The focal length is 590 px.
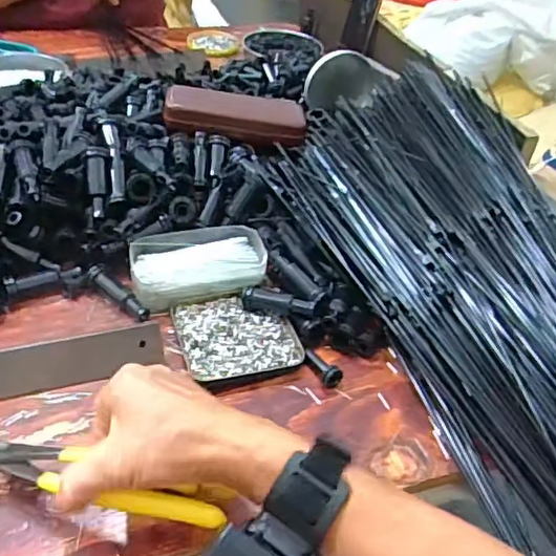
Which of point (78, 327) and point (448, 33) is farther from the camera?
point (448, 33)

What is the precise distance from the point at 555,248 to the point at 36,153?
468 millimetres

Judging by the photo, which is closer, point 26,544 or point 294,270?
point 26,544

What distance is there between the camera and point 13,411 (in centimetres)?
43.8

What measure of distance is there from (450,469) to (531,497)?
56 millimetres

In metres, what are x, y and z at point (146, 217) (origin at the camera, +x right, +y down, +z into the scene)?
(-0.118, -0.054, 0.533)

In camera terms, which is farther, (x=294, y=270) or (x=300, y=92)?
(x=300, y=92)

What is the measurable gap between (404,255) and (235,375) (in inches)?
7.08

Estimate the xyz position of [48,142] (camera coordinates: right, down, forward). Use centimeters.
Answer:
(-21.2, -12.5, 54.8)

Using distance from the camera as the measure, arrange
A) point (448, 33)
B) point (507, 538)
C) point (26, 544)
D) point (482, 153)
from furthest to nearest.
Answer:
point (448, 33)
point (482, 153)
point (507, 538)
point (26, 544)

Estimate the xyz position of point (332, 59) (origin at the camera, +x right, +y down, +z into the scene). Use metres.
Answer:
(0.065, -0.263, 0.714)

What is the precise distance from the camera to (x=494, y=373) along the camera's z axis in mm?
454

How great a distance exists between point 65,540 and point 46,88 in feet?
1.714

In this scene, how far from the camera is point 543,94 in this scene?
2.079 metres

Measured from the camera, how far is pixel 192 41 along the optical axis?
38.01 inches

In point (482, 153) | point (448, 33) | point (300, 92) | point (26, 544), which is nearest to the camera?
point (26, 544)

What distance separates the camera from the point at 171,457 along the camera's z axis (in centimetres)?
32.3

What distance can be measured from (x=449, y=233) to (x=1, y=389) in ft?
1.249

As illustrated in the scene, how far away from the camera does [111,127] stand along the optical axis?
1.923 ft

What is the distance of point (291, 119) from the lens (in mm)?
651

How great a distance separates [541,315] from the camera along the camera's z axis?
469 mm

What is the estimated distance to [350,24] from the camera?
0.852 meters

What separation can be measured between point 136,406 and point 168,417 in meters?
0.022
